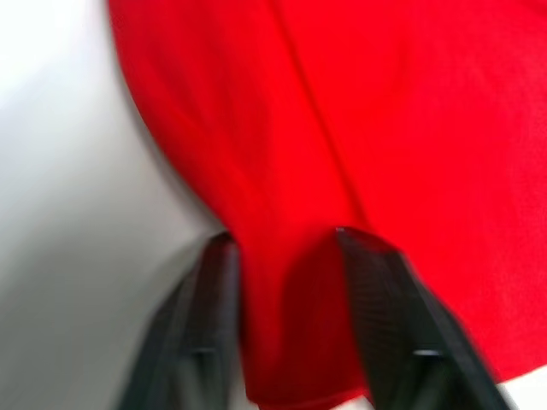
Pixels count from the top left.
Estimate the true distance between the spot at pixel 396,307 and the spot at pixel 234,377. Report lengths in inches. -> 1.7 inches
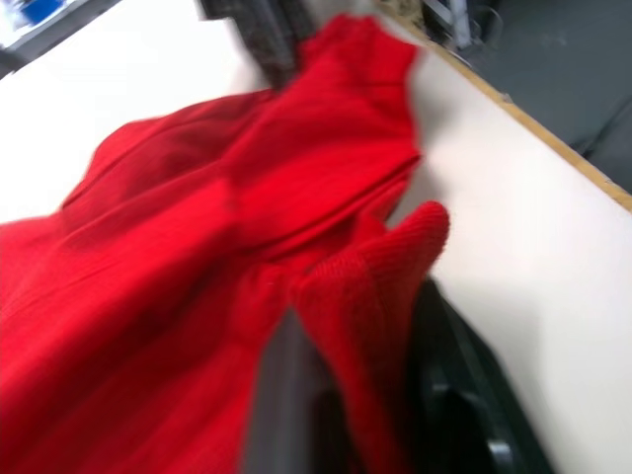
Estimate the true distance between the spot at pixel 511,141 and the spot at pixel 203,363. Report lengths in inches. -> 4.7 inches
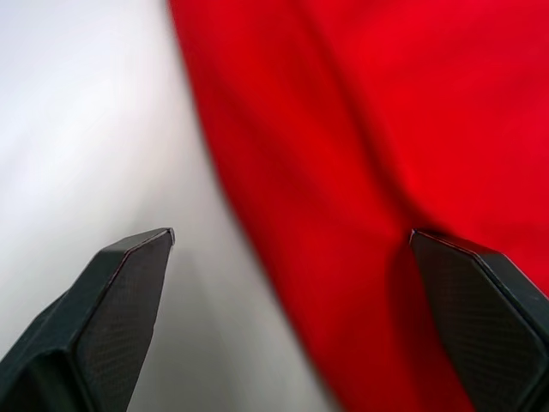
Estimate the true distance between the spot at pixel 235,380 and the spot at pixel 477,287. Report lengths in inches. -> 2.5 inches
